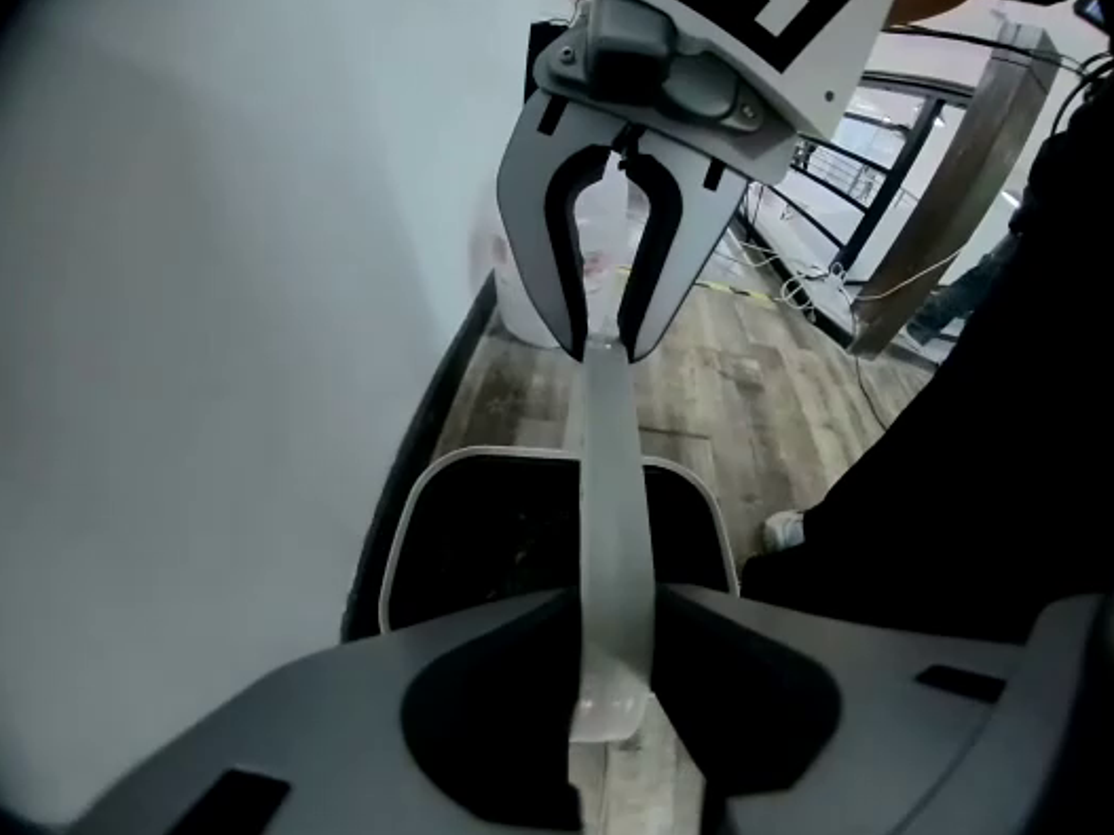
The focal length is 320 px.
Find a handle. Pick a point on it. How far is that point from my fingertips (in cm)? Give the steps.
Where the fingertips would meet: pixel (628, 578), depth ≈ 11.0 cm
Handle: pixel (616, 506), depth ≈ 10.2 cm
Forward = object depth - fingertip depth = 10.2 - 11.0 = -0.8 cm
Right of the fingertips ≈ -0.5 cm
Down from the fingertips ≈ -2.9 cm
Total distance = √(forward² + right² + down²) = √((-0.8)² + (-0.5)² + (-2.9)²) = 3.0 cm
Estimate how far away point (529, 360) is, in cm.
74.4
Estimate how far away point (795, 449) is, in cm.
72.7
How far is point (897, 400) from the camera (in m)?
0.95
